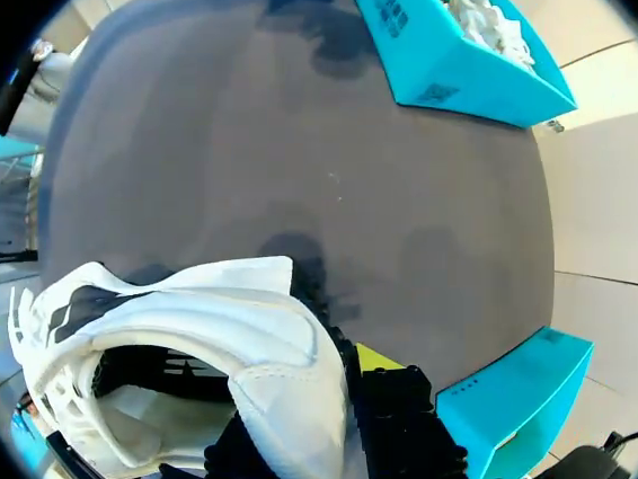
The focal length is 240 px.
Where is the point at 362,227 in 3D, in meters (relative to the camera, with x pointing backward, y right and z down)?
(-0.252, 0.046, -0.014)

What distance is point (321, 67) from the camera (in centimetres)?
24.7

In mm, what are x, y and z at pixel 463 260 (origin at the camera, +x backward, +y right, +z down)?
(-268, 189, 25)

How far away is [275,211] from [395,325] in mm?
187

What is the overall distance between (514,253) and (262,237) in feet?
1.213

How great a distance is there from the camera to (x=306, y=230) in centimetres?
24.5

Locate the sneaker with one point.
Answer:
(186,329)

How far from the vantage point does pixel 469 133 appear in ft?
0.891

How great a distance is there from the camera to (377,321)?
254 millimetres

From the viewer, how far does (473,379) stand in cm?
26.1

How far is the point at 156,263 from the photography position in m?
0.225

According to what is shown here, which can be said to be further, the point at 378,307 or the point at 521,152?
the point at 521,152

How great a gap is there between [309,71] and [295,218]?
0.624 ft

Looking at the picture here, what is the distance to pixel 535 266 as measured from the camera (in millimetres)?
291

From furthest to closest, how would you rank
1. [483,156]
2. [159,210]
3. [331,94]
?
1. [483,156]
2. [331,94]
3. [159,210]

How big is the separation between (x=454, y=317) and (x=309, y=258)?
0.209m

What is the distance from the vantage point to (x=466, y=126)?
271 mm
